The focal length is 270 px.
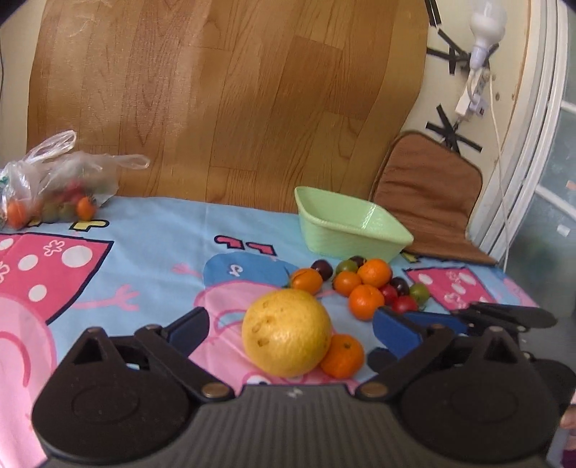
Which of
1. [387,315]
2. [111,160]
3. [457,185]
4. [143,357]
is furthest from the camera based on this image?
[457,185]

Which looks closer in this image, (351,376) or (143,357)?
(143,357)

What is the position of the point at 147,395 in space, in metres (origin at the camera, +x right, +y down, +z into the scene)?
(-0.037, 0.037, 0.052)

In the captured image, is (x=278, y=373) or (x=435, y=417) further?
(x=278, y=373)

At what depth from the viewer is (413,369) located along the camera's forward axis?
64 mm

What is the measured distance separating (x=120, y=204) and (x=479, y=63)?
67.9 cm

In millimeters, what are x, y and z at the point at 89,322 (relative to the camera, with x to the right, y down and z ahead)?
(-166, 60, 163)

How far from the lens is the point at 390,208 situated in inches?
21.95

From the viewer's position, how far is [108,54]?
0.267 m

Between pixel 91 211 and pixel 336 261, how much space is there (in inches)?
13.38

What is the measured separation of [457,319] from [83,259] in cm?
36.4

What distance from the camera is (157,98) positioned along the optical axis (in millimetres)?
344

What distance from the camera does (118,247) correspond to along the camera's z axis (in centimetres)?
25.2

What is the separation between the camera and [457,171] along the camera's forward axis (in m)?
0.554

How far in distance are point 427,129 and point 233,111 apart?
16.11 inches

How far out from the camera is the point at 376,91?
40.7 cm

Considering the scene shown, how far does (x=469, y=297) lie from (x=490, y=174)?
49.0 centimetres

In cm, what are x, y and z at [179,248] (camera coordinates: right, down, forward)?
(-13.1, 0.1, 28.7)

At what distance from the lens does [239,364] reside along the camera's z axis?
0.603 feet

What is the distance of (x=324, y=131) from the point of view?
17.72 inches

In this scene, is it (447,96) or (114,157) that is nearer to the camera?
(114,157)

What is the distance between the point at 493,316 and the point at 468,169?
548 mm

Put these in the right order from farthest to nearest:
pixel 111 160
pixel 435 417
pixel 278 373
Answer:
pixel 111 160 → pixel 278 373 → pixel 435 417
